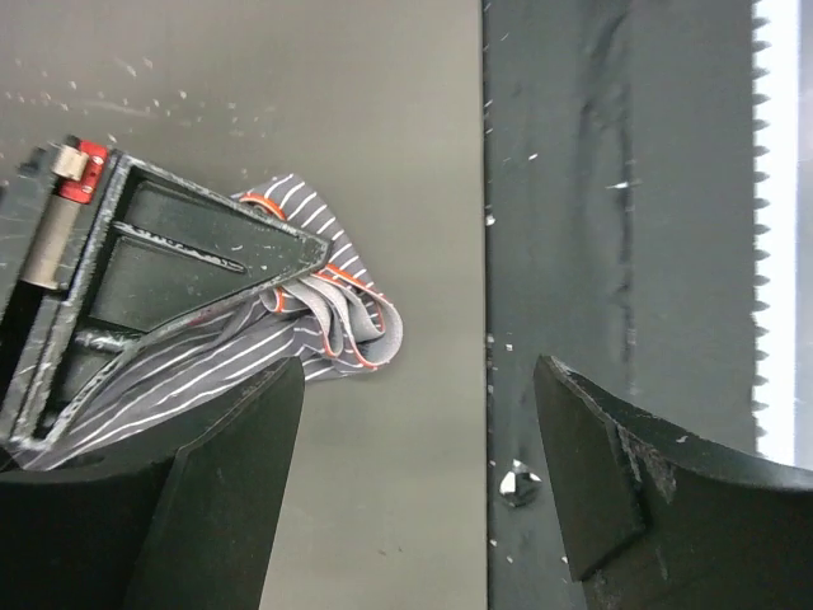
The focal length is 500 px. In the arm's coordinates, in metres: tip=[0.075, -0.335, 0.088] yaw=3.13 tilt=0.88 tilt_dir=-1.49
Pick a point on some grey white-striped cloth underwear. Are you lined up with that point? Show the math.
Grey white-striped cloth underwear: pixel (328, 318)
Spot straight below the gripper: (437, 347)
Offset right in the picture: about -0.046 m
Offset up in the picture: about 0.014 m
Picture right, in the arm's axes = (cos(yaw), sin(yaw)) = (cos(3.13), sin(3.13)) = (-1.000, 0.012)
Picture up, in the arm's axes = (-sin(yaw), cos(yaw)) = (-0.012, -1.000)
Move = offset right * picture right + offset up * picture up = -0.046 * (-1.000, 0.012) + 0.014 * (-0.012, -1.000) = (0.046, -0.015) m
Target = tip + move = (0.075, -0.335) + (0.046, -0.015) = (0.121, -0.350) m
Length of the move = sqrt(0.046^2 + (-0.015)^2) = 0.048 m
Lined up (within 0.02 m)? 0.048 >= 0.02, so no
